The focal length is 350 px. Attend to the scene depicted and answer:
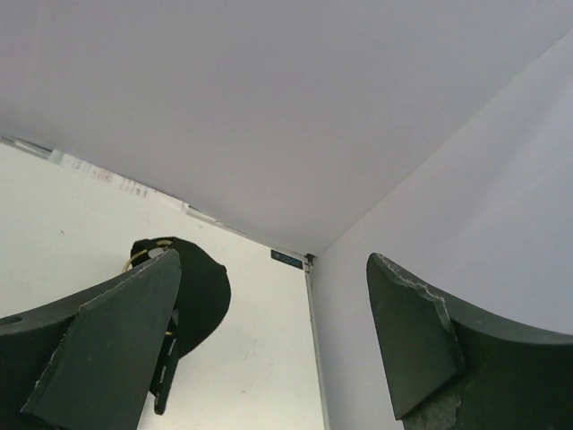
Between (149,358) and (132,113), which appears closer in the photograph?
(149,358)

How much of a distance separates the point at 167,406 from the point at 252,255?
42.4 cm

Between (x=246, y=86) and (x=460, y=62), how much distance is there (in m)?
0.424

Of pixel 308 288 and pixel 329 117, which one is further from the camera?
pixel 308 288

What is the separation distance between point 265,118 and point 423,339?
72.2 centimetres

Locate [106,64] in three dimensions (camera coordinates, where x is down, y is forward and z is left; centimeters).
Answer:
(-29.8, 66.3, 34.3)

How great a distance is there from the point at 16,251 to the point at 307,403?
0.625 meters

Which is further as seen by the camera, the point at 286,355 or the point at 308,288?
the point at 308,288

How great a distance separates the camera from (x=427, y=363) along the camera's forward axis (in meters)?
0.086

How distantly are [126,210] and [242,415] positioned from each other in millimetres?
495

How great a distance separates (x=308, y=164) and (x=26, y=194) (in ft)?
1.938

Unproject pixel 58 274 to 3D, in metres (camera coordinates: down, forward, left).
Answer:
(0.095, 0.611, 0.402)

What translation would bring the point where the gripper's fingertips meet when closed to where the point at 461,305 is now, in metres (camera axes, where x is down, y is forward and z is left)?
(0.005, -0.059, -0.052)

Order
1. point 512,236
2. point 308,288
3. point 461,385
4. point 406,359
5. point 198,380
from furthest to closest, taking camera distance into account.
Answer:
point 308,288, point 198,380, point 512,236, point 406,359, point 461,385

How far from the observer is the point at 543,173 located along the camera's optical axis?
583 mm

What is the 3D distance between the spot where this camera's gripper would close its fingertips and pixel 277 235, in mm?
871

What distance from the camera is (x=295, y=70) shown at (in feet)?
2.249

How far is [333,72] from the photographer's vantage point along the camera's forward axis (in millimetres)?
690

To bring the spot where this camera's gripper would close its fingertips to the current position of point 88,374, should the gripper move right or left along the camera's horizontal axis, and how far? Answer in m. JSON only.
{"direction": "left", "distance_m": 0.041}

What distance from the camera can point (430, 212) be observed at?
0.767 meters

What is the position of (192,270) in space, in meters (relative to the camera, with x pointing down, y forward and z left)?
(0.068, 0.473, 0.128)

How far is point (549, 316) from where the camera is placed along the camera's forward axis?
505mm

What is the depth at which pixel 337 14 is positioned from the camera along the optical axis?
614mm

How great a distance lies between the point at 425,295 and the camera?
96mm

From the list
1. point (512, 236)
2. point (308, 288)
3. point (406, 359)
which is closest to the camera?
point (406, 359)

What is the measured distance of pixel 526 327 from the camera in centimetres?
7.4

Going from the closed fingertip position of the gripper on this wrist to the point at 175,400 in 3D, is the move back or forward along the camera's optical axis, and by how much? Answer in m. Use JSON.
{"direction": "forward", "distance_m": 0.443}
